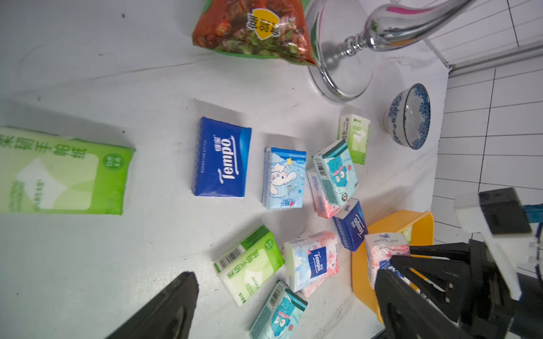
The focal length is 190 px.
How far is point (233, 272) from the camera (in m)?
0.211
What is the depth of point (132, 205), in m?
0.178
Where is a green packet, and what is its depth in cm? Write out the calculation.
Position in the image: (58, 171)
Opposite edges: (65, 213), (67, 138)
Size in the image = sqrt((67 - 65)^2 + (213 - 138)^2) = 75 px
True size ≈ 5.0 cm
Distance from the camera = focal length * true size / size in the image = 190 * 5.0 / 75 = 12.7 cm
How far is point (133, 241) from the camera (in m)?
0.181
